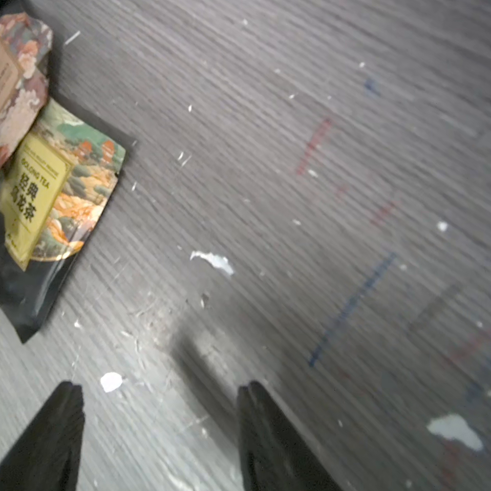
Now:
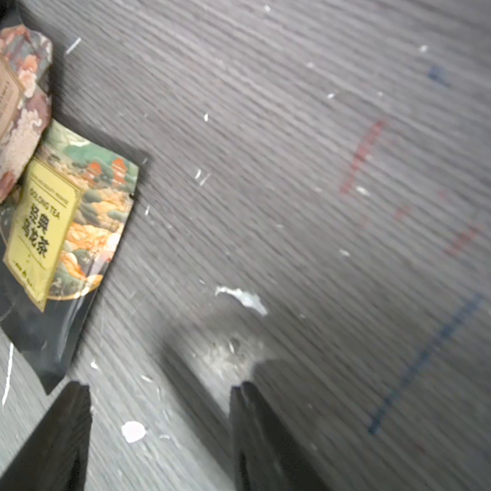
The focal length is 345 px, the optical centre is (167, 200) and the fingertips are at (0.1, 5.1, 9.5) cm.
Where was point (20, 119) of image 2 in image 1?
[17, 97]
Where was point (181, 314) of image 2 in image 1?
[160, 276]
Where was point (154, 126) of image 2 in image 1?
[144, 113]
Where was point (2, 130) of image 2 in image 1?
out of view
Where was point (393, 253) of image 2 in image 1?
[333, 222]
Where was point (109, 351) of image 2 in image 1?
[93, 312]
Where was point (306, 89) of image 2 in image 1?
[273, 90]
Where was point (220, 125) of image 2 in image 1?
[202, 115]
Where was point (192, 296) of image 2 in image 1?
[170, 260]
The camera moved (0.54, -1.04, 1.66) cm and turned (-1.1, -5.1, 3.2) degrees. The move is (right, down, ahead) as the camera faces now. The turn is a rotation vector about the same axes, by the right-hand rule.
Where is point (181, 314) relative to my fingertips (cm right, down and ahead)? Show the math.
Match in image 1: (160, 276)
Lens distortion: small
Corrected for the turn = (160, 276) rotated by (1.1, 5.1, -3.2) degrees = (195, 269)
Shift in y = 269 - 314 = -45 px
Pixels from centre = 269 - 200 = 69 px
Depth = (focal length * move down - pixels from centre * move ahead) / shift = (345 * (-1.04) - 69 * 1.66) / (-45) = (-358.8 - 114.54) / (-45) = -473.34 / (-45) = 10.5 cm
Right of the camera: about 0.4 cm
Down from the camera: about 3.2 cm
Offset = (right, down, depth) - fingertips = (0.4, 3.2, 10.5) - (0.1, 5.1, 9.5) = (0.3, -1.9, 1.0) cm
Between the fingers? no
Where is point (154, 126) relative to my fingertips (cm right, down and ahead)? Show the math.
Match in image 1: (144, 113)
Lens distortion: small
Corrected for the turn = (144, 113) rotated by (1.1, 5.1, -3.2) degrees = (170, 107)
Shift in y = 107 - 126 = -19 px
Pixels from centre = 107 - 200 = -93 px
Depth = (focal length * move down - pixels from centre * move ahead) / shift = (345 * (-1.04) - (-93) * 1.66) / (-19) = (-358.8 - (-154.38)) / (-19) = -204.42 / (-19) = 10.8 cm
Right of the camera = (x - centre x) * depth / focal length = (154 - 167) * 10.8 / 345 = -0.4 cm
Down from the camera = (y - centre y) * depth / focal length = (126 - 200) * 10.8 / 345 = -2.3 cm
Offset = (right, down, depth) - fingertips = (-0.4, -2.3, 10.8) - (0.1, 5.1, 9.5) = (-0.5, -7.4, 1.3) cm
Between the fingers? no
